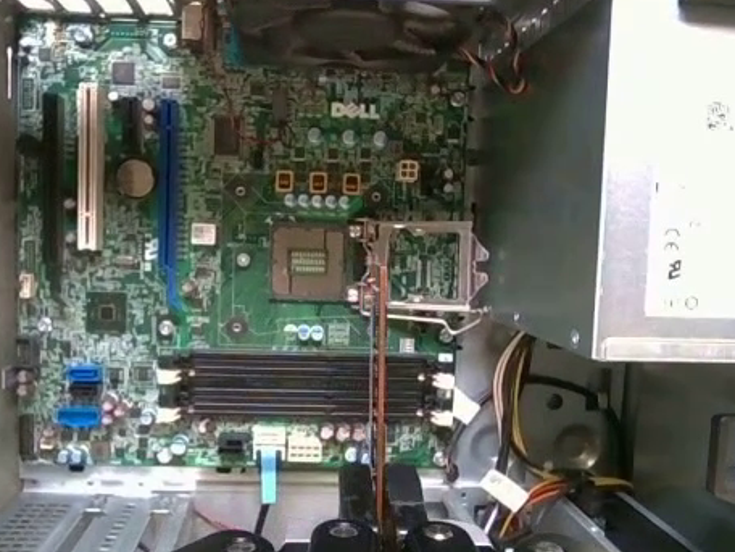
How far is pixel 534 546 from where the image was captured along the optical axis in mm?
108

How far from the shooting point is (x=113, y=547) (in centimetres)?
29.4

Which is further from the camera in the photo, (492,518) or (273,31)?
(492,518)

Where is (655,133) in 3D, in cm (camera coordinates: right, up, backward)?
(9.8, 4.9, -22.5)

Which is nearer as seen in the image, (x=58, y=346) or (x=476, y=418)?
(x=58, y=346)

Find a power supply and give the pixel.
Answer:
(703, 173)

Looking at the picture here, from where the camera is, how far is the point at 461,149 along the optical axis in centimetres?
36.1

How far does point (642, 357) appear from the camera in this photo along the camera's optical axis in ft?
0.752

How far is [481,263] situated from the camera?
34.2 centimetres

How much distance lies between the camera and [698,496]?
0.997 ft

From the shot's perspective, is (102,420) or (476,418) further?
(476,418)

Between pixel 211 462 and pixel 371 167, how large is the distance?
7.43 inches

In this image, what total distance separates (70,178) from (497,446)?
0.288 m

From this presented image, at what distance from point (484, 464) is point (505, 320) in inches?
4.41

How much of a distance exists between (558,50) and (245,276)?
0.192 metres

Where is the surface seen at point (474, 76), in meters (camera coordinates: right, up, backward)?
(0.060, 0.112, -0.365)

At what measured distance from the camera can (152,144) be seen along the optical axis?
0.339 meters

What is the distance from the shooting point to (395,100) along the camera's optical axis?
357 millimetres

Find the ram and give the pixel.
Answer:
[381, 357]
